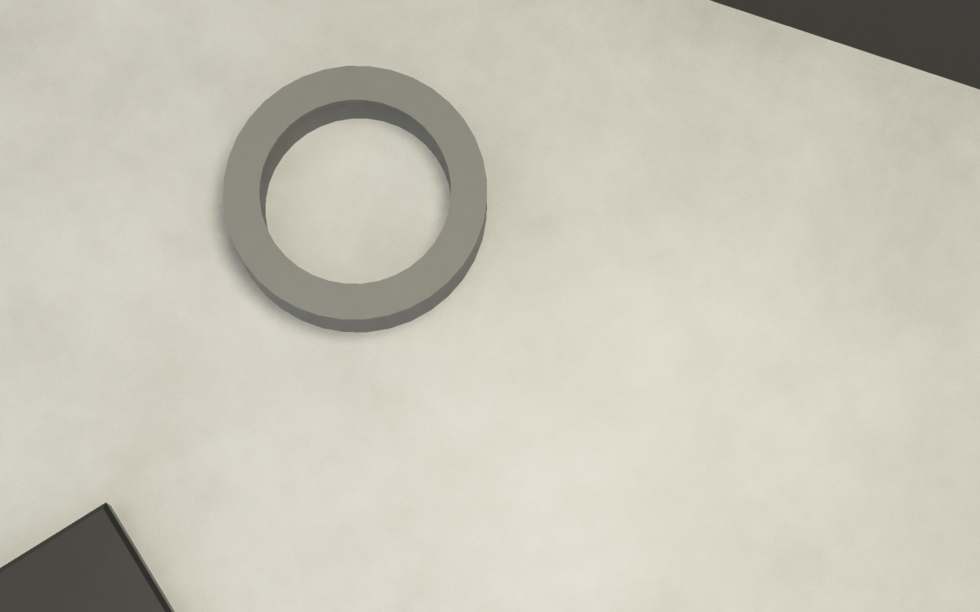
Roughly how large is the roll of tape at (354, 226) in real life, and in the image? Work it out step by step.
Physical span ≈ 10.7 cm
Endpoints: (354, 66), (354, 331)
Span in the image = 331 − 66 = 265 px
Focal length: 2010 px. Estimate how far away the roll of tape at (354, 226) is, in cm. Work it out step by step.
Depth = focal length × physical span / span in the image = 2010 × 10.7 / 265 = 81.2 cm
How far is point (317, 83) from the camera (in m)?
0.81
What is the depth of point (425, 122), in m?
0.80
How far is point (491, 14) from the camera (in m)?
0.84
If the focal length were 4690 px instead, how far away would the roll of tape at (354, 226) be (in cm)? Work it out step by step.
Depth = focal length × physical span / span in the image = 4690 × 10.7 / 265 = 189.4 cm
